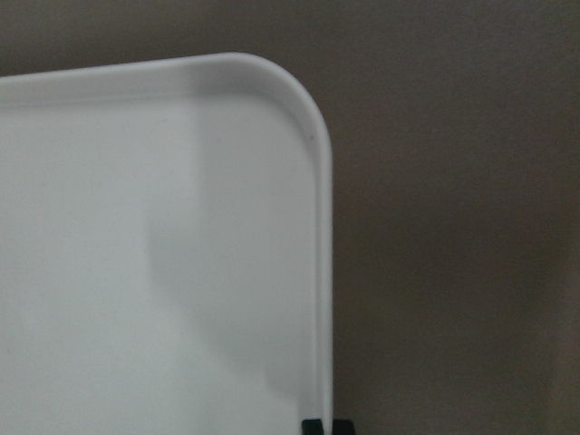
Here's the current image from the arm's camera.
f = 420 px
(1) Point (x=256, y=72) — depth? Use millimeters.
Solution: roughly 205 millimeters
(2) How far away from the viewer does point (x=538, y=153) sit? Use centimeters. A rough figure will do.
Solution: roughly 18 centimeters
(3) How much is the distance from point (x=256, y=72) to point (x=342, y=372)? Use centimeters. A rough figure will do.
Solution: roughly 16 centimeters
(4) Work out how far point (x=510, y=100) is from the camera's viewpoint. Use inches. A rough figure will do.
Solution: roughly 7 inches
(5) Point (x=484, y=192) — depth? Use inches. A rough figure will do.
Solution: roughly 7 inches
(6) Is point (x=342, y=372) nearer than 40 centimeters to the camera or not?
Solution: yes
